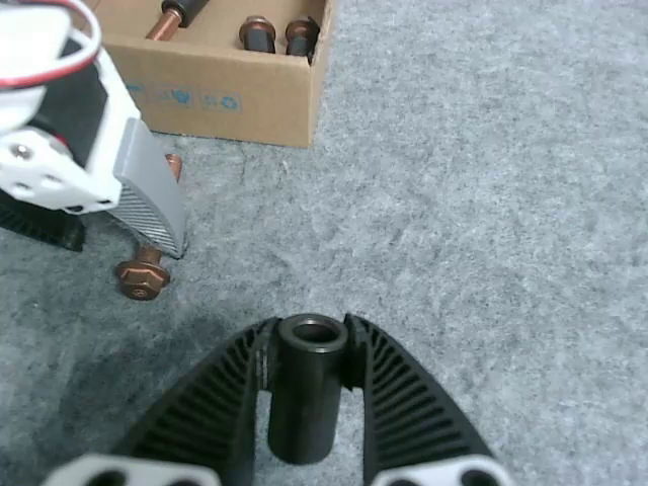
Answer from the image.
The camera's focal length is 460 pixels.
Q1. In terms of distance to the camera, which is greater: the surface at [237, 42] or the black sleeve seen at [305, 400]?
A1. surface at [237, 42]

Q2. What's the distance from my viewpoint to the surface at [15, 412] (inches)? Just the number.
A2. 6.4

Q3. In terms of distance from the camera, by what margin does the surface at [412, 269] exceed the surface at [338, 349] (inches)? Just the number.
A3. 3.3

